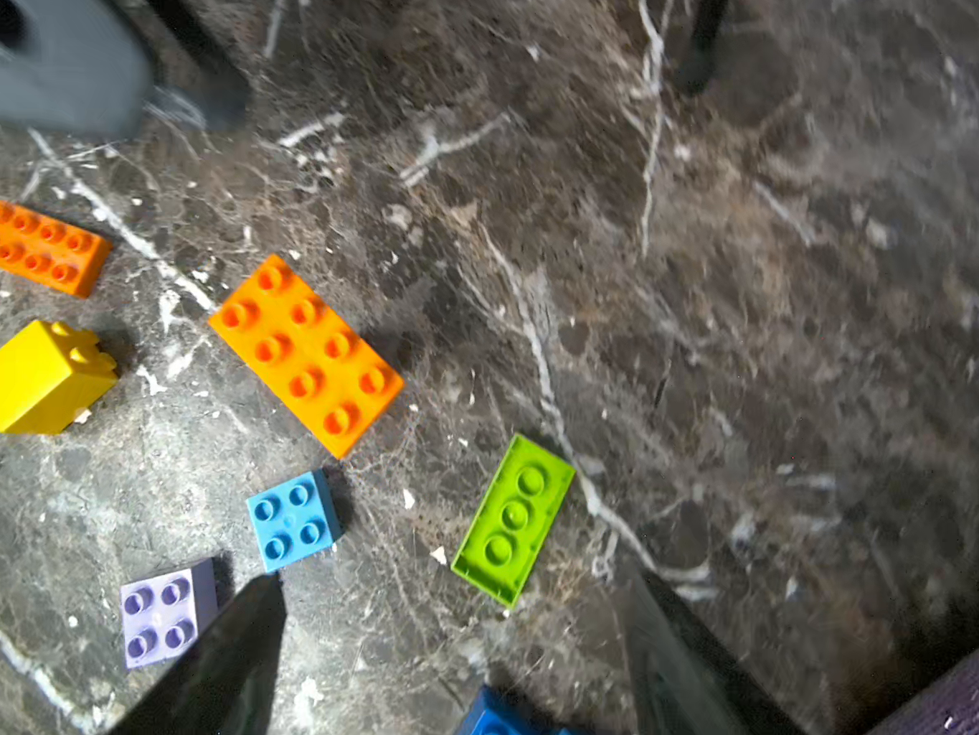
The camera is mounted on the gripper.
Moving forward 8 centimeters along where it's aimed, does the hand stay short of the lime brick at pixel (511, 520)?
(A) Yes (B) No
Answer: (A)
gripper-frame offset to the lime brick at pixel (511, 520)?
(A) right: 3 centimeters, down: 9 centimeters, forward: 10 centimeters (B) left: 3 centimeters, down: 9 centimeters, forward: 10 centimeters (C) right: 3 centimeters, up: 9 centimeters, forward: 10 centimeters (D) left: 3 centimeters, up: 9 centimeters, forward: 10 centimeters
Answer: (A)
